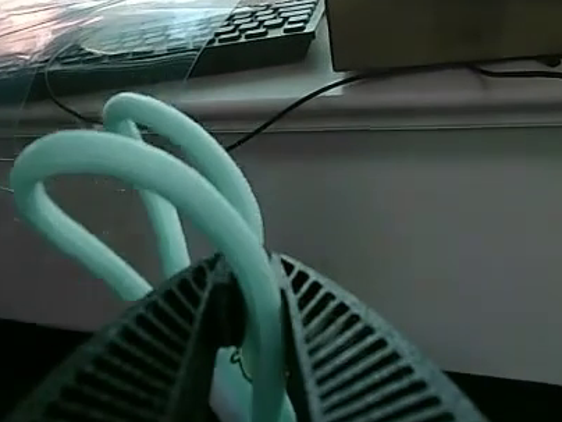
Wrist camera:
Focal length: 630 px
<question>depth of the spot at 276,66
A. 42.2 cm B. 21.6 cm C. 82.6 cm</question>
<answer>A. 42.2 cm</answer>
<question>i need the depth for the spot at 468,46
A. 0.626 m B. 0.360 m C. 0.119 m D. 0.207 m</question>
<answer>B. 0.360 m</answer>
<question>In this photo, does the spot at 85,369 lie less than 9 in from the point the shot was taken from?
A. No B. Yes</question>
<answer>B. Yes</answer>
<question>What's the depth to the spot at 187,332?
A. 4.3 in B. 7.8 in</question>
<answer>A. 4.3 in</answer>
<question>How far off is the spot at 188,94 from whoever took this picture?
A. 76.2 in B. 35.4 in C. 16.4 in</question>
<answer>C. 16.4 in</answer>
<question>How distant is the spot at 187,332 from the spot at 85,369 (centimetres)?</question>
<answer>1.8 cm</answer>
